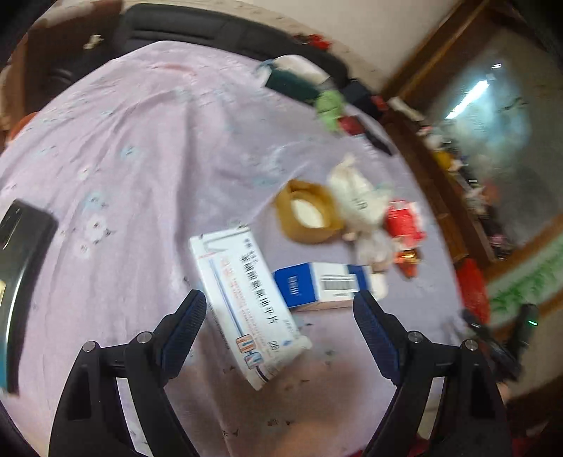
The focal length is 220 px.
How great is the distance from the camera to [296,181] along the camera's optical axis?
23.7 cm

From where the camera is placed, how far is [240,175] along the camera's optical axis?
0.24 metres

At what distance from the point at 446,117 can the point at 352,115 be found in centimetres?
92.9

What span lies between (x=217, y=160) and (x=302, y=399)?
26.0cm

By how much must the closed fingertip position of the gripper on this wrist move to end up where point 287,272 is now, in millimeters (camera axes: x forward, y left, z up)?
(47, -6, 3)

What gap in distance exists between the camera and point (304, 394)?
0.478 feet

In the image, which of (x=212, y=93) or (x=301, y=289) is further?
(x=212, y=93)

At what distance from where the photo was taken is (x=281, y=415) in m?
0.13

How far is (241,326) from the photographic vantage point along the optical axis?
136mm

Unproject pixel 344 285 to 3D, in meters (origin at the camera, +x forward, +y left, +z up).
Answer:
(0.181, -0.056, -0.045)

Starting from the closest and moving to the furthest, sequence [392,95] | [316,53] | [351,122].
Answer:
1. [351,122]
2. [316,53]
3. [392,95]

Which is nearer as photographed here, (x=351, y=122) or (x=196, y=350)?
(x=196, y=350)

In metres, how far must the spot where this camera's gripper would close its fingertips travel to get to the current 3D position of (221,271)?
0.05

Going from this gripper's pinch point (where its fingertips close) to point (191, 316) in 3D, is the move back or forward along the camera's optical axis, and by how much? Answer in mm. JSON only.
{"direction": "back", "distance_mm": 39}

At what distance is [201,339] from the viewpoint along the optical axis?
0.439 ft

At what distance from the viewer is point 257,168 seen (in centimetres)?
26.1

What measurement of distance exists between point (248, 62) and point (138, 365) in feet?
2.31

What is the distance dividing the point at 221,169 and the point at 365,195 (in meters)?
0.16

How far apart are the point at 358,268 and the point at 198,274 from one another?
0.15 meters

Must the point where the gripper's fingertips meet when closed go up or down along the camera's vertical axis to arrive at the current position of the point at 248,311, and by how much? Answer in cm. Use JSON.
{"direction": "down", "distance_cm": 1.9}

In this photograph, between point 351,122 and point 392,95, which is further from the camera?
point 392,95

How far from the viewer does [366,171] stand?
413 millimetres

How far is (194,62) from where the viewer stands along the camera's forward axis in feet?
1.19

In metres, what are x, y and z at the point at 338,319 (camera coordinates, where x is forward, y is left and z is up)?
(0.202, -0.059, -0.087)

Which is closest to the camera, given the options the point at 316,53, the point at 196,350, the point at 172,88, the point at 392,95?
the point at 196,350

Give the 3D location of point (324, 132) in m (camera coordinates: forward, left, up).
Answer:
(0.422, -0.095, 0.219)

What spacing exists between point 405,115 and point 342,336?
4.477 feet
